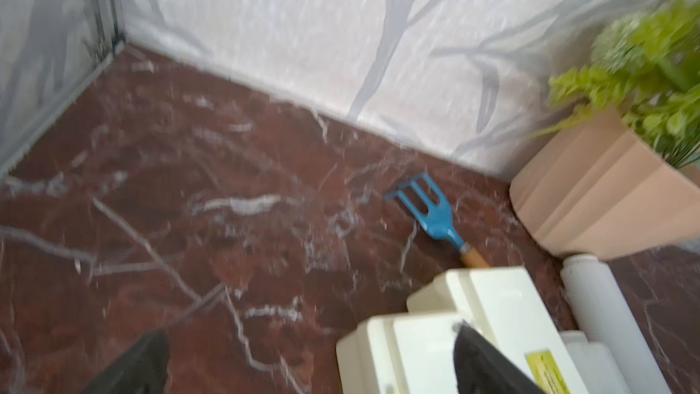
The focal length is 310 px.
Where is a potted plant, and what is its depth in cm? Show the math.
Location: (632, 183)
Opposite edges: (628, 15), (628, 253)
Size in pixels = 253 - 15 = 238 px
Real size ≈ 27.9 cm
Depth = focal length * real size / size in pixels = 310 * 27.9 / 238 = 36.3 cm
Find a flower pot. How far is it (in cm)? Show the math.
Location: (599, 199)
Opposite edges: (610, 111), (642, 249)
Size in pixels = sqrt((642 - 610)^2 + (249 - 111)^2) = 142 px
Real size ≈ 17.2 cm
Depth = focal length * real size / size in pixels = 310 * 17.2 / 142 = 37.5 cm
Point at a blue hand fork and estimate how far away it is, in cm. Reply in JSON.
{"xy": [435, 221], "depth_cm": 40.0}
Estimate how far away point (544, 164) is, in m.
0.45
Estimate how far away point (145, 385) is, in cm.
8.3
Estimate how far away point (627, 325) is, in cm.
36.3
